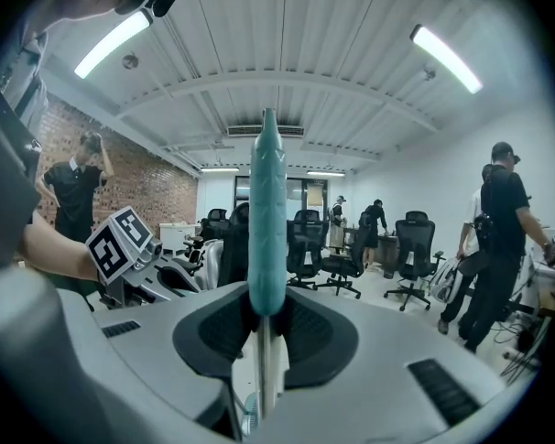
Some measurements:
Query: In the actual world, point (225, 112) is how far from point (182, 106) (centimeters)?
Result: around 74.3 centimeters
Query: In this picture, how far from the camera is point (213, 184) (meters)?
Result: around 4.486 meters
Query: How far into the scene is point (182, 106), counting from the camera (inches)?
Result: around 59.9 inches
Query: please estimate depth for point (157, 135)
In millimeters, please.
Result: around 2046 millimeters
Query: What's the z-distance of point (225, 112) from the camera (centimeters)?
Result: around 188.1 centimeters
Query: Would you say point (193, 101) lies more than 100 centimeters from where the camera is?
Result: yes
